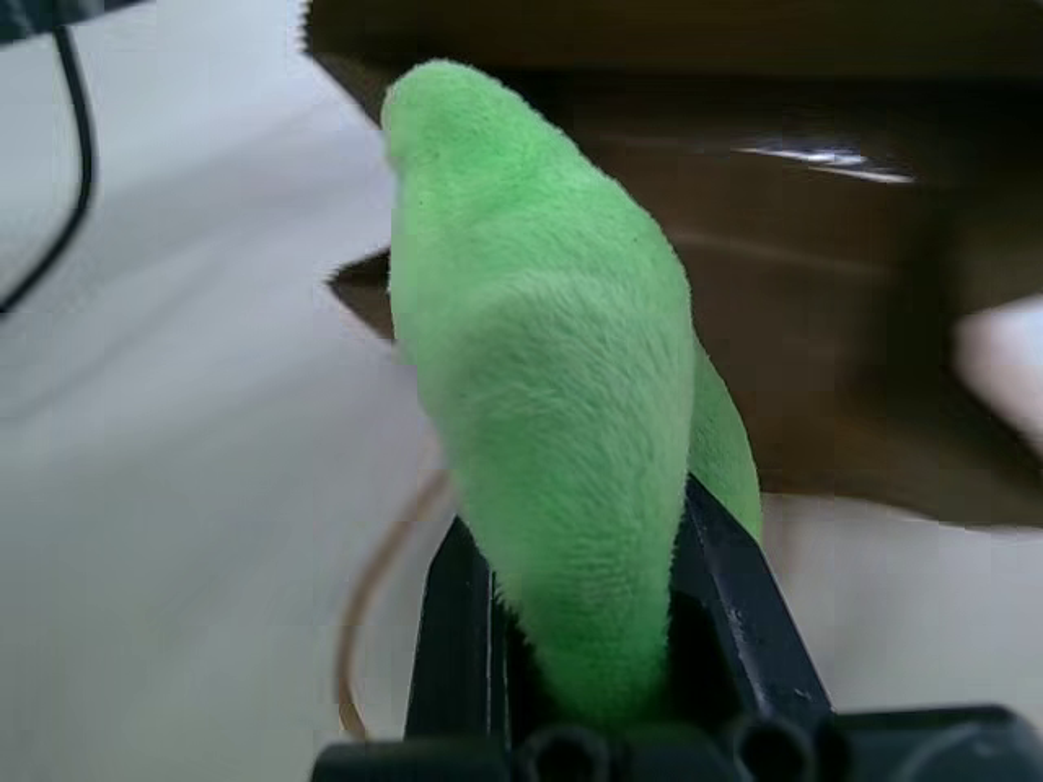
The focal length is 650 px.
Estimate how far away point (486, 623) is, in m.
0.061
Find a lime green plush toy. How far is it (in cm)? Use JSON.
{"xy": [545, 408], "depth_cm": 5.8}
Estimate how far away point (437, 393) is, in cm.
6.4
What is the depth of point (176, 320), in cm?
25.6
